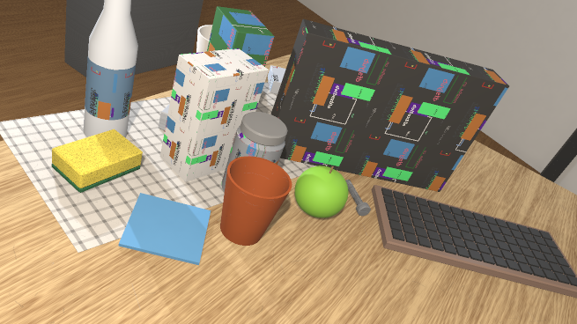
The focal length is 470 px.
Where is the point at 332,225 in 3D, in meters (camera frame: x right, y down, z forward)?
(0.060, 0.088, 0.652)

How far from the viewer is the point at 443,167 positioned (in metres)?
0.79

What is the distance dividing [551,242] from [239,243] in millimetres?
505

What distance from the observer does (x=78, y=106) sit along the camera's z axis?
196.6 cm

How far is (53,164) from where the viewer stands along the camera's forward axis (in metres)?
0.56

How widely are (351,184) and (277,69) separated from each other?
13.43 inches

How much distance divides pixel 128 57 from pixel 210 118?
128 millimetres

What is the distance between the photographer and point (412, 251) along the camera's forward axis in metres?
0.65

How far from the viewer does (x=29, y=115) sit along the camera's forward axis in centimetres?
181.3

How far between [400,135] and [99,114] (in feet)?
1.44

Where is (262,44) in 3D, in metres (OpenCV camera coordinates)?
(-0.038, -0.169, 0.683)

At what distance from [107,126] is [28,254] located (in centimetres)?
21.9

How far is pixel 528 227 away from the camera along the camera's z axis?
2.557 ft

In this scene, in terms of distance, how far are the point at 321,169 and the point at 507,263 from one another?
296 millimetres

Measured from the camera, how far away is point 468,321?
58.5 cm

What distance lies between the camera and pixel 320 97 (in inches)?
27.19

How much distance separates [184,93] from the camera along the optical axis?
0.58 m

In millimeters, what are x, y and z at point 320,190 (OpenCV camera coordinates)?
(41, 37, 614)
